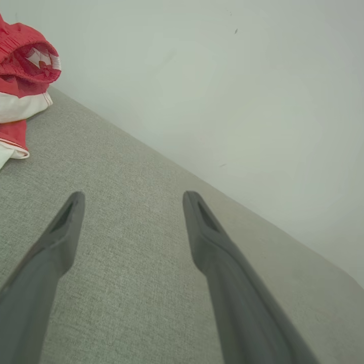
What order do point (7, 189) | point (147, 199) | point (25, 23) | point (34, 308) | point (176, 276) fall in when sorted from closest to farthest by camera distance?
point (34, 308) < point (7, 189) < point (176, 276) < point (147, 199) < point (25, 23)

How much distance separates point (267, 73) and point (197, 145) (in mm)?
213

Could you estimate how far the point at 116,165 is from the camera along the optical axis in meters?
0.33

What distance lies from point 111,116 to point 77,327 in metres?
0.52

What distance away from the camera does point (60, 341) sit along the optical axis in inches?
5.80

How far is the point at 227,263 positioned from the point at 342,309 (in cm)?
51.6

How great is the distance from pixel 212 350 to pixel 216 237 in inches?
7.65

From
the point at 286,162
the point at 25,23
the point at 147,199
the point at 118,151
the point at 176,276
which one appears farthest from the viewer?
the point at 286,162

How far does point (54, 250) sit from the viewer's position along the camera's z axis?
0.07m

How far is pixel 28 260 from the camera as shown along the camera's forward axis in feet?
0.21

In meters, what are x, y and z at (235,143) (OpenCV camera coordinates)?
(0.132, -0.095, 0.651)

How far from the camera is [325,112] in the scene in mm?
629

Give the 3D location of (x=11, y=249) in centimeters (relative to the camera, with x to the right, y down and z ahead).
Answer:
(-12.8, 5.1, 16.2)

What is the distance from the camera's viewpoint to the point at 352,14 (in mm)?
537

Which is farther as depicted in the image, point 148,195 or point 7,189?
point 148,195

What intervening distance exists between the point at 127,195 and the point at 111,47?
1.278 feet

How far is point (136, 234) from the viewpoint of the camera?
0.26 metres

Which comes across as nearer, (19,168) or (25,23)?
(19,168)

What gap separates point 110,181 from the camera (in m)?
0.29

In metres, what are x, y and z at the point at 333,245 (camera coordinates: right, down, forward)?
(0.467, 0.198, 0.843)

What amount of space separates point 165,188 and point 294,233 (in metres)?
0.59

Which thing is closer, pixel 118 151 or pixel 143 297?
pixel 143 297

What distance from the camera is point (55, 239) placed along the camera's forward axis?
0.07 m
